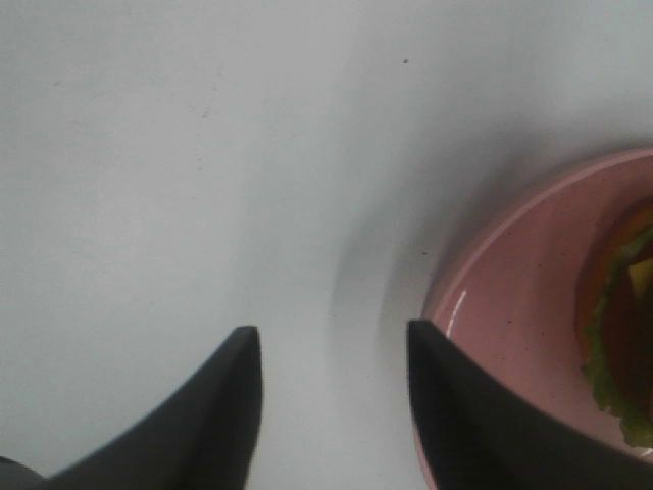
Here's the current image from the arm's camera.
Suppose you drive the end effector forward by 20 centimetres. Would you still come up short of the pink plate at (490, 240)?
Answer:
no
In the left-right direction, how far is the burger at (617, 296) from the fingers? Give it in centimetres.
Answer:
right by 12.4 centimetres
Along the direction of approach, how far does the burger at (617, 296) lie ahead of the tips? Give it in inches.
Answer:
3.5 inches
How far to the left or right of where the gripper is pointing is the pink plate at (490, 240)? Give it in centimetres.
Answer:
right by 7.3 centimetres
